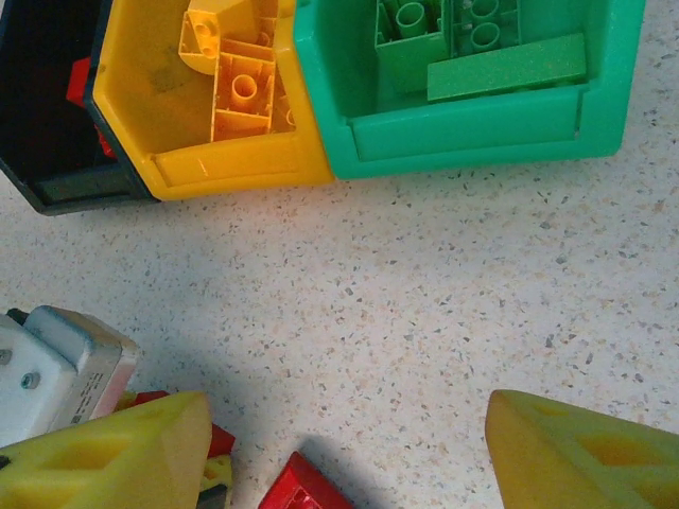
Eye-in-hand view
Compare the depth of the spot at pixel (18,451) and the spot at pixel (215,396). Which is farther? Tell me briefly.
Farther: the spot at pixel (215,396)

In terms of distance to the camera, which is greater: the spot at pixel (122,365) or the spot at pixel (378,338)? Tell me briefly.
The spot at pixel (378,338) is deeper.

Which would the camera see as farther away: the spot at pixel (131,56) or the spot at pixel (403,429)? Tell me briefly.
That would be the spot at pixel (131,56).

How far is the spot at pixel (92,238) from me, looking through this camera? Tell me briefly.
The spot at pixel (92,238) sits about 13 inches away.

